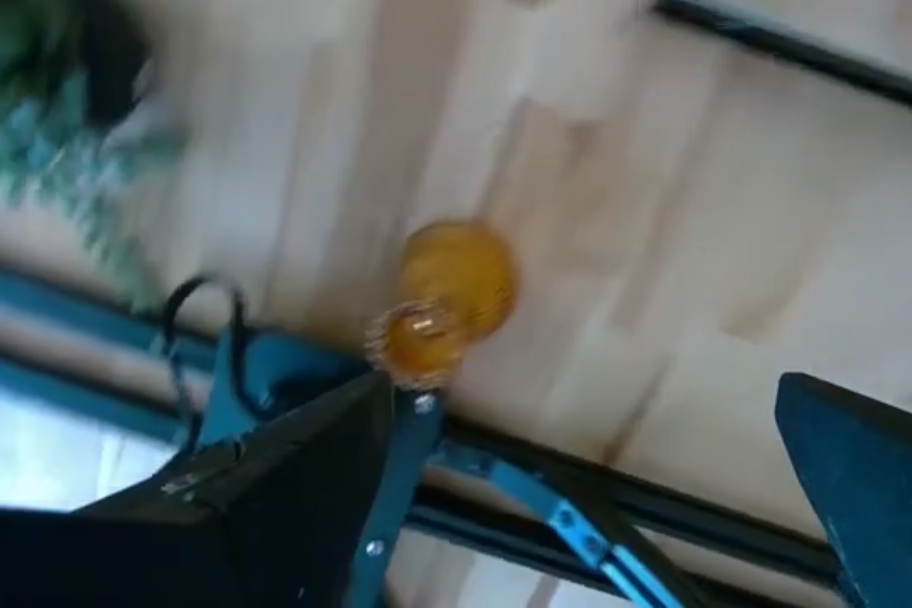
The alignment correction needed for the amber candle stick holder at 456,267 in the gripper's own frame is 5.0 centimeters to the left and 2.0 centimeters down.
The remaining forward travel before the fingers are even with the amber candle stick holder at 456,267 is 17.4 centimeters.
